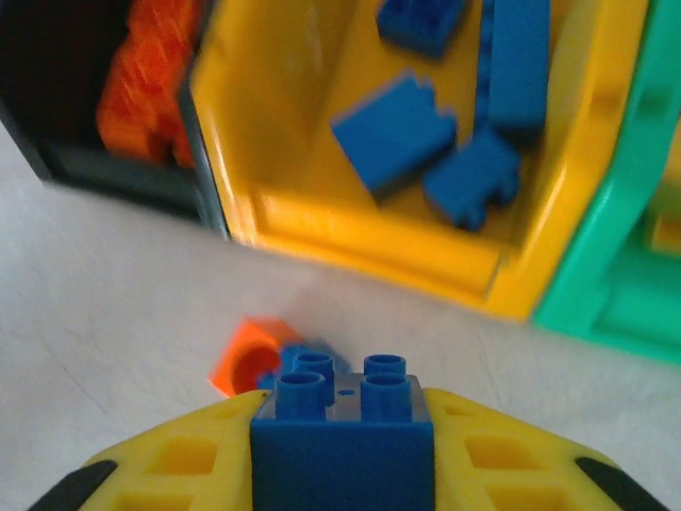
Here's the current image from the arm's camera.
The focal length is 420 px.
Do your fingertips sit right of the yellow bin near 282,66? yes
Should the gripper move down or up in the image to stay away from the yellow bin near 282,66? down
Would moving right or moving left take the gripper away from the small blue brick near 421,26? left
